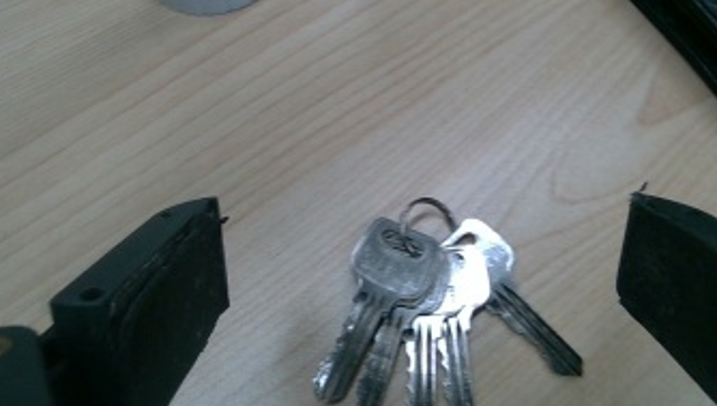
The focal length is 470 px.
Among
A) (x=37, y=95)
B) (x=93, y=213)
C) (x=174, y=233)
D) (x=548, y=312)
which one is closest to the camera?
(x=174, y=233)

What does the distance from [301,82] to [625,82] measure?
0.378ft

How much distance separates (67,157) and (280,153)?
0.075 m

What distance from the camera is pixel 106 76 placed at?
0.178 metres

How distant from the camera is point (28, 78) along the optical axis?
180 millimetres

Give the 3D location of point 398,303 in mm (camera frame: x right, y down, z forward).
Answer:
(11, 29, 132)

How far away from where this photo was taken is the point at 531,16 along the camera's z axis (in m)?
0.173

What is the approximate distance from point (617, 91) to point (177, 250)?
0.497ft

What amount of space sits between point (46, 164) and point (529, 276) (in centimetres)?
16.5

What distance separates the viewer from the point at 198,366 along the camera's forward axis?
134mm

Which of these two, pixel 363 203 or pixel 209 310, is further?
pixel 363 203

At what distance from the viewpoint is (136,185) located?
159 mm

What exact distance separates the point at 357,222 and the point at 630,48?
4.67 inches

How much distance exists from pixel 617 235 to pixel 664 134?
0.137 feet

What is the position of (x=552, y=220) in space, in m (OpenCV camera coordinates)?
(0.060, 0.005, 0.142)

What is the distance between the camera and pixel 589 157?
14.9 centimetres

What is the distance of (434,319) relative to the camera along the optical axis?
0.131 m

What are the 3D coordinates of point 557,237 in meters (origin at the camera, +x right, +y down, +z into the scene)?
(0.060, 0.010, 0.140)

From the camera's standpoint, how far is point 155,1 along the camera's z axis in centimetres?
19.1

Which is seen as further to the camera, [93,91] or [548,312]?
[93,91]

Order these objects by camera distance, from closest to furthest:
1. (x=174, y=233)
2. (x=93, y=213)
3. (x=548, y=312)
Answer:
(x=174, y=233) < (x=548, y=312) < (x=93, y=213)

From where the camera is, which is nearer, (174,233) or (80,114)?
(174,233)

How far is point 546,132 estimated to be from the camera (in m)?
0.154
